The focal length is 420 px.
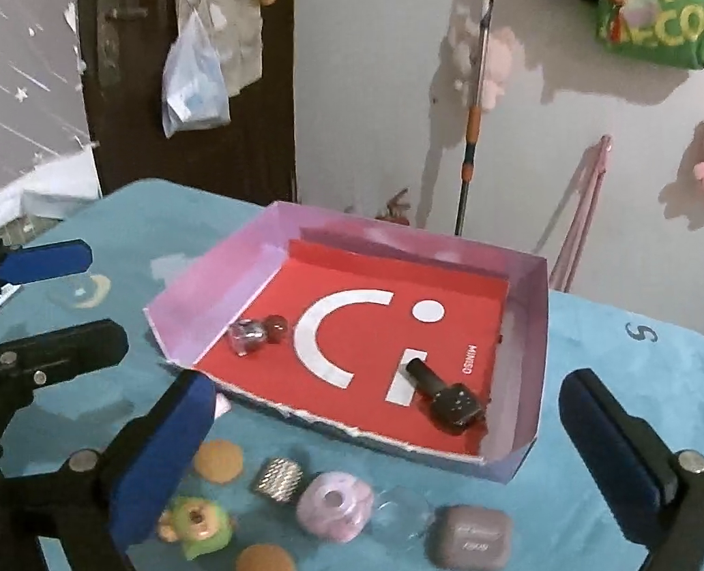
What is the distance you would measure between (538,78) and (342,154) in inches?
29.14

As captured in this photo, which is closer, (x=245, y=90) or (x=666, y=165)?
(x=666, y=165)

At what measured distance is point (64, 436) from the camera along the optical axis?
294 millimetres

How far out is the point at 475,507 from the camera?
0.25 meters

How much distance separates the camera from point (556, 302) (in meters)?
0.44

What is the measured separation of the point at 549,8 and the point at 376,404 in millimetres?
1119

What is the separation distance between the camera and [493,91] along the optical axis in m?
1.00

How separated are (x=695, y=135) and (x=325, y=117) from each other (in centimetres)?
123.1

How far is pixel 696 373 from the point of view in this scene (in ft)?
1.10

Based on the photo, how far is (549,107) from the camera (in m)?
1.02

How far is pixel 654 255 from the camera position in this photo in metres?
1.09

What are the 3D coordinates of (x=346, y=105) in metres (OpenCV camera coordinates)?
(-0.027, -0.616, 1.348)

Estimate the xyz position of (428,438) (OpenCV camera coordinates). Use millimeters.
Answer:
(58, 123, 314)

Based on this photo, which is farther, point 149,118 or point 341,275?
point 149,118

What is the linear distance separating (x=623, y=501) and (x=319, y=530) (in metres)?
0.22

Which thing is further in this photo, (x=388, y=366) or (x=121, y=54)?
(x=121, y=54)

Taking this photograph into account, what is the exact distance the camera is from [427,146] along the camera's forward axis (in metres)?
1.29

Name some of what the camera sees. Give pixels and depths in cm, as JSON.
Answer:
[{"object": "grey case", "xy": [471, 537], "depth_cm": 22.9}, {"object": "green toy", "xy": [198, 525], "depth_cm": 22.4}]
